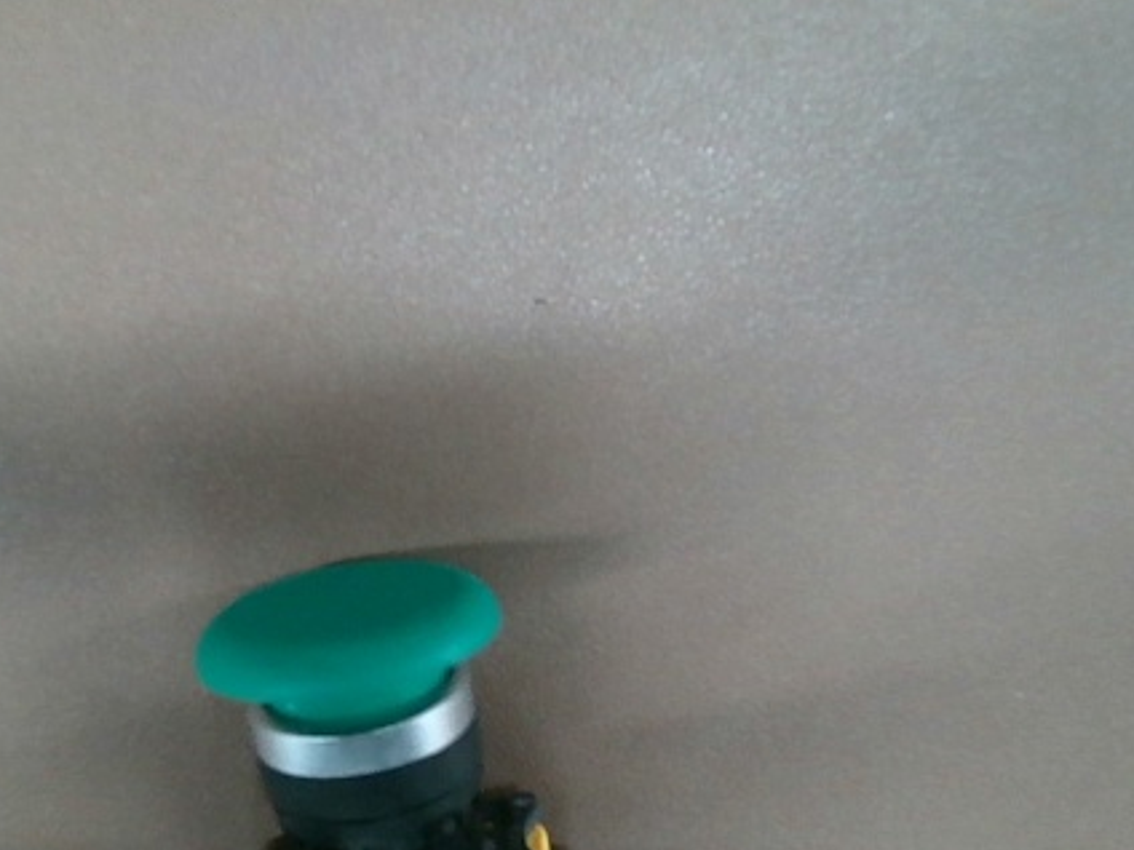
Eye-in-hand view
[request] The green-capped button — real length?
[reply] 39 millimeters
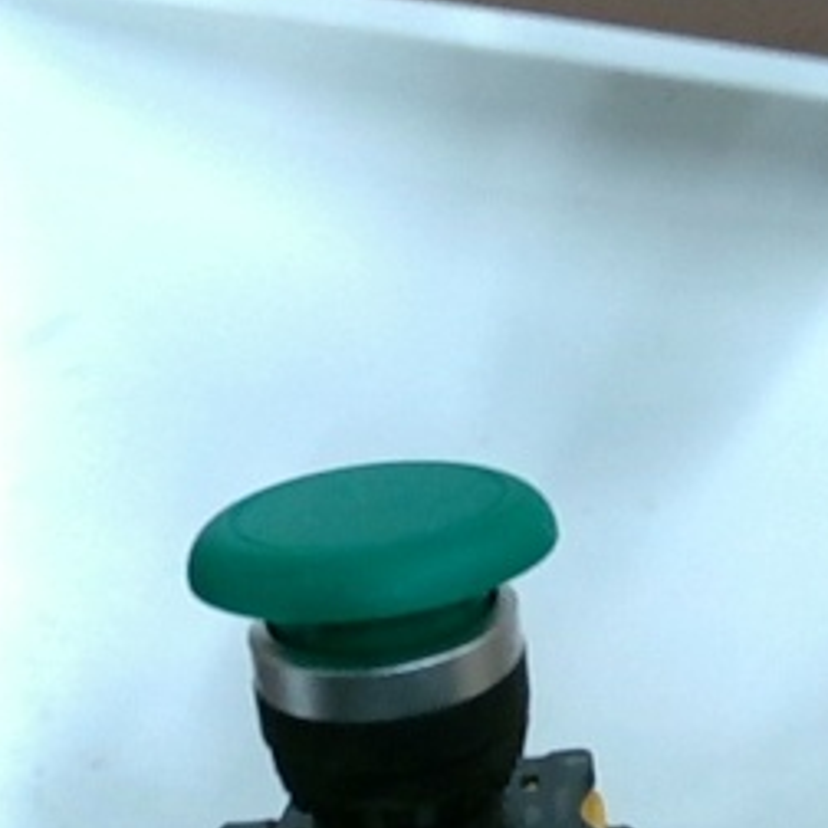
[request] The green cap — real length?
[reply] 38 millimeters
